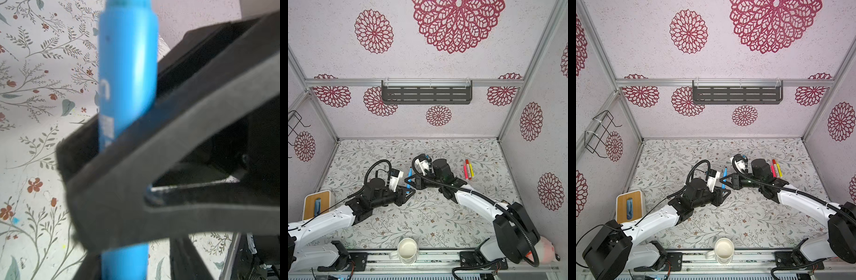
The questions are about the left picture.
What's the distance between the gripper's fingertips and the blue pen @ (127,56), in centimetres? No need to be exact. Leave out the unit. 8
